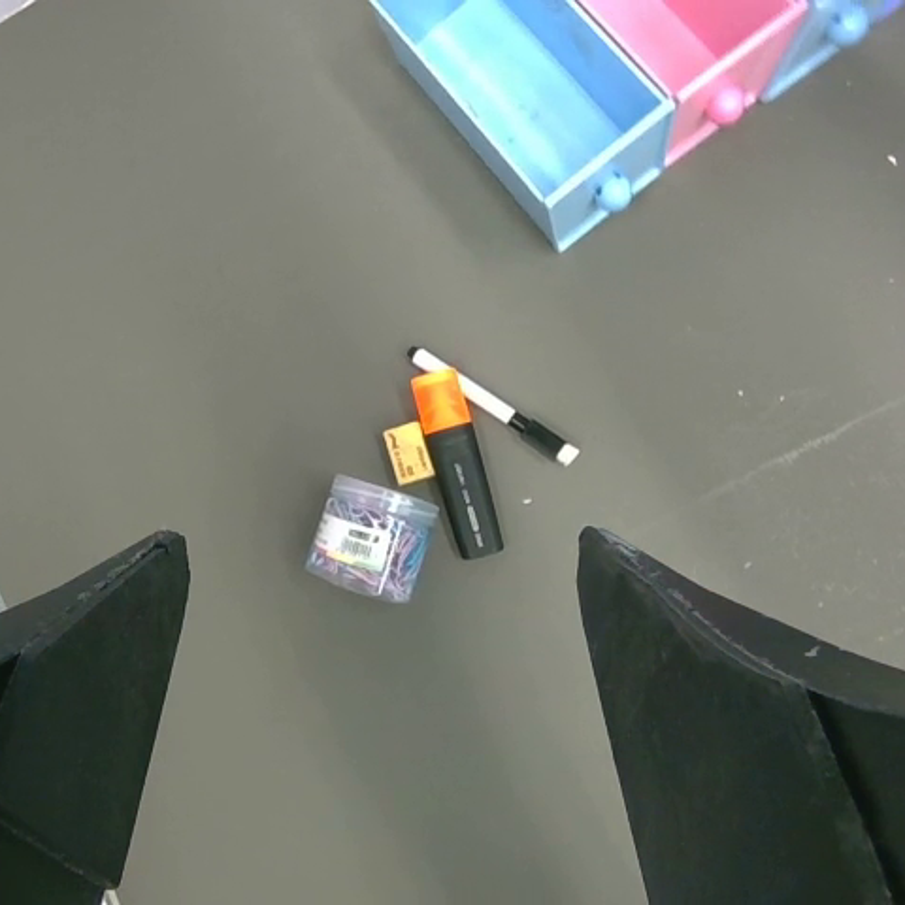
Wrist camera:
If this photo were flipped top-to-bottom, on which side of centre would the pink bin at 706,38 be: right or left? Right
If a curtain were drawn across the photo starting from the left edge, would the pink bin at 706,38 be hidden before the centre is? No
